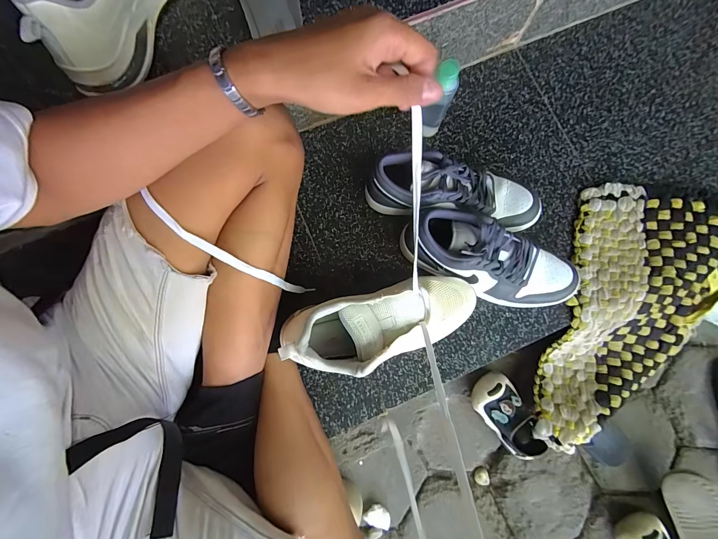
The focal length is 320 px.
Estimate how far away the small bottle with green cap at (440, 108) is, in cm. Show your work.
Opposite edges: (454, 58), (426, 137)
Real size across the view ≈ 13.5 cm
Size in pixels = √((454 - 426)² + (137 - 58)²) = 84 px
Depth = focal length · real size / size in pixels = 320 · 13.5 / 84 = 51.4 cm
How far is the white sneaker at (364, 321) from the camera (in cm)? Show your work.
Opposite edges: (279, 356), (476, 303)
Real size across the view ≈ 28.4 cm
Size in pixels = √((476 - 279)² + (356 - 303)²) = 204 px
Depth = focal length · real size / size in pixels = 320 · 28.4 / 204 = 44.5 cm
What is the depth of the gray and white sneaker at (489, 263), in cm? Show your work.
Opposite edges: (419, 219), (572, 296)
Real size across the view ≈ 26.9 cm
Size in pixels = √((572 - 419)² + (296 - 219)²) = 171 px
Depth = focal length · real size / size in pixels = 320 · 26.9 / 171 = 50.3 cm
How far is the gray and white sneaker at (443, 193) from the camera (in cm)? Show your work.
Opposite edges: (365, 184), (542, 208)
Real size across the view ≈ 28.7 cm
Size in pixels = √((542 - 365)² + (208 - 184)²) = 179 px
Depth = focal length · real size / size in pixels = 320 · 28.7 / 179 = 51.3 cm
